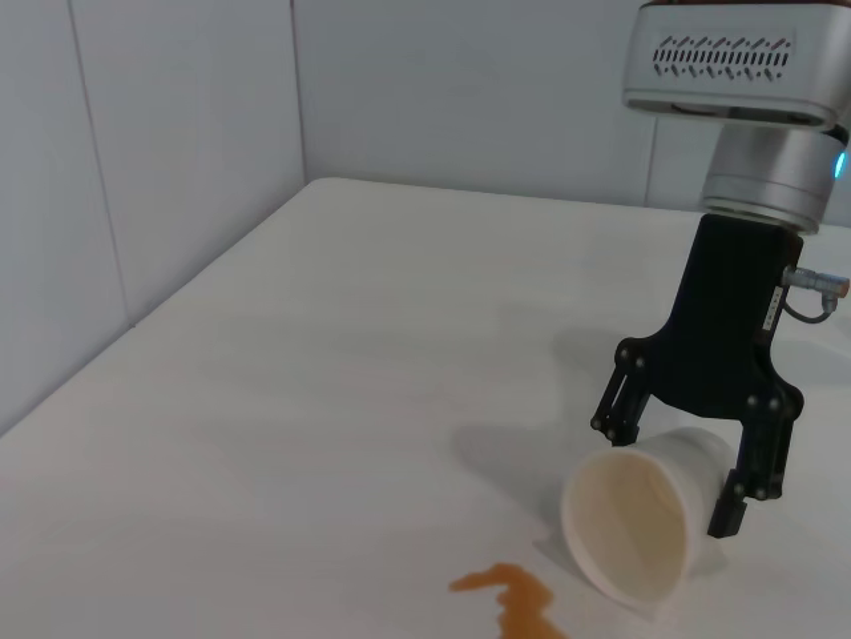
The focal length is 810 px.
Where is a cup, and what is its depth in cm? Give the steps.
Pixel: (632, 526)
Edges: (588, 580), (697, 429)
Apparent size = sqrt((697 - 588)^2 + (580 - 429)^2) = 186 px
Real size: about 10.4 cm
Depth = focal length * real size / apparent size = 810 * 10.4 / 186 = 45.3 cm
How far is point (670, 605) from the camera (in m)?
0.398
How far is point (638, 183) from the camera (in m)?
0.869
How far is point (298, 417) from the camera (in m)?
0.527
